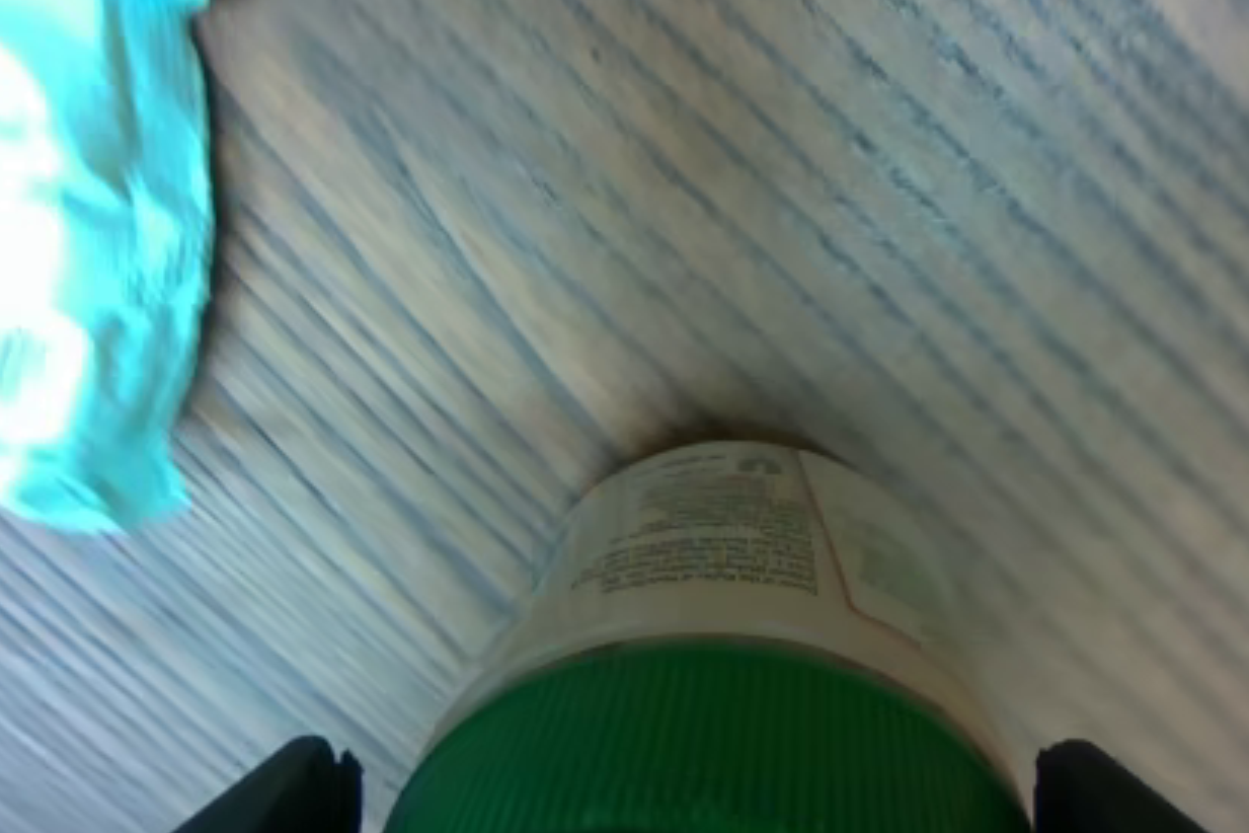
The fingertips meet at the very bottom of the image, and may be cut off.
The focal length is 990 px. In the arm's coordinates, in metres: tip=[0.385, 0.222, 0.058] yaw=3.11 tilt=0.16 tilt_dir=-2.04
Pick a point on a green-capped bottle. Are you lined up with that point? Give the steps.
Green-capped bottle: pixel (700, 576)
Where the gripper would land: (692, 539)
Error right in the image ≈ -0.002 m
Error up in the image ≈ 0.020 m, ignoring height (the point only appears below the landing spot because of the viewpoint)
Image right, in the arm's axes = (cos(yaw), sin(yaw)) = (cos(3.11), sin(3.11)) = (-1.000, 0.032)
Image up, in the arm's axes = (-sin(yaw), cos(yaw)) = (-0.032, -1.000)
Move = error right · image right + error up · image up = -0.002 · (-1.000, 0.032) + 0.020 · (-0.032, -1.000) = (0.001, -0.020) m
Goal = tip + move = (0.385, 0.222) + (0.001, -0.020) = (0.386, 0.202) m
Length of the move = √(0.001² + (-0.020)²) = 0.02002 m
Lined up (within 0.02 m)? 0.02002 ≥ 0.02, so no
